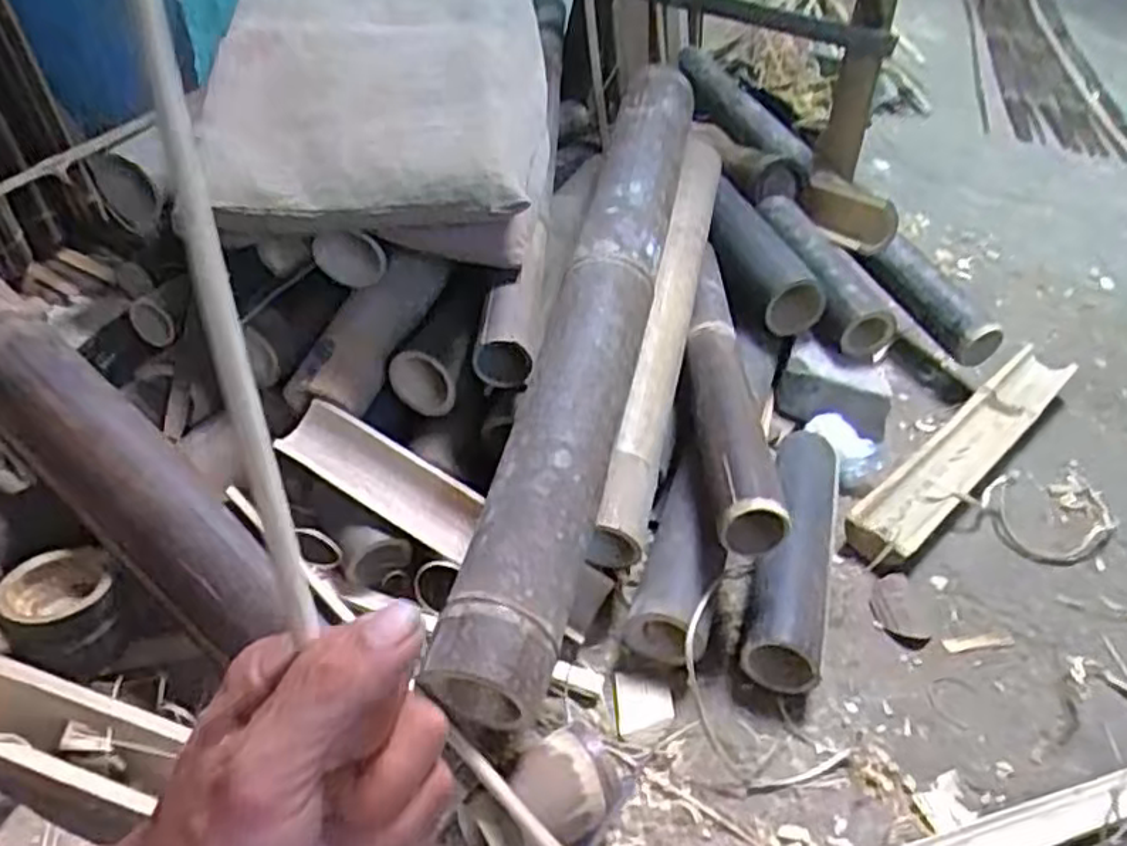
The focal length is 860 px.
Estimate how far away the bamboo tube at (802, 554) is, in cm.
77.4
